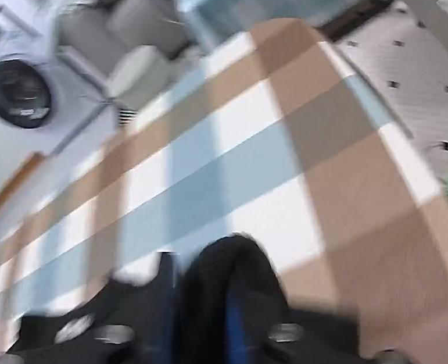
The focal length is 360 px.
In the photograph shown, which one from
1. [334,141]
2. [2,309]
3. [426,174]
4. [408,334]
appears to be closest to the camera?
[408,334]

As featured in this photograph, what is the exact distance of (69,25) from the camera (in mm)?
1570

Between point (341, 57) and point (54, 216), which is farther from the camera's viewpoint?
point (54, 216)

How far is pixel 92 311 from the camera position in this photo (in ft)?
1.04

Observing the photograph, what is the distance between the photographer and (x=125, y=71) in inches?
64.80

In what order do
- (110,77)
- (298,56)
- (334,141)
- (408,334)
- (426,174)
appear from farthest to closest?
(110,77) > (298,56) > (334,141) > (426,174) > (408,334)

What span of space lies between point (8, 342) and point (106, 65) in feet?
5.45

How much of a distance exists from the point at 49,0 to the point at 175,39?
734 millimetres

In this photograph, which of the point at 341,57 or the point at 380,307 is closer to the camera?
the point at 380,307

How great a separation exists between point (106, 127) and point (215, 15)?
1.36 metres

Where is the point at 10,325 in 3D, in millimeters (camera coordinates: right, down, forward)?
(-311, 215, 427)

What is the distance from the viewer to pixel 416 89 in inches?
32.41

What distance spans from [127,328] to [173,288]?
22 mm

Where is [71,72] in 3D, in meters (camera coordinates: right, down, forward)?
(-0.946, -0.692, 2.016)

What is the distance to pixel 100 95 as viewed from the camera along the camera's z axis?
2.20 meters

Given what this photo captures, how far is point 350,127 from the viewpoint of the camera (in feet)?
0.87

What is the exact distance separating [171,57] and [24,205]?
1635mm

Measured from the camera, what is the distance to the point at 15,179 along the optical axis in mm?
2716

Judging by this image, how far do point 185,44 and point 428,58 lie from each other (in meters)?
1.24

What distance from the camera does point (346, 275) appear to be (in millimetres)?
210

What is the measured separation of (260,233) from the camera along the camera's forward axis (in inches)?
10.73

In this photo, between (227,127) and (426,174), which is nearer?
(426,174)

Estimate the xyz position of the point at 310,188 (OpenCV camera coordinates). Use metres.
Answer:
(0.065, 0.005, 0.263)
